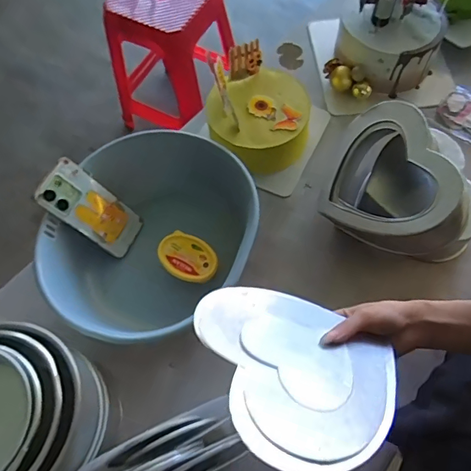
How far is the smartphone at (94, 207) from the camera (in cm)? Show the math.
Edges: (47, 175), (133, 242)
True span parallel to the image plane ≈ 16.3 cm
Apparent span = √((133 - 47)² + (242 - 175)²) = 109 px
Focal length ≈ 440 px
Distance from the camera = focal length × true span / apparent span = 440 × 16.3 / 109 = 65.8 cm
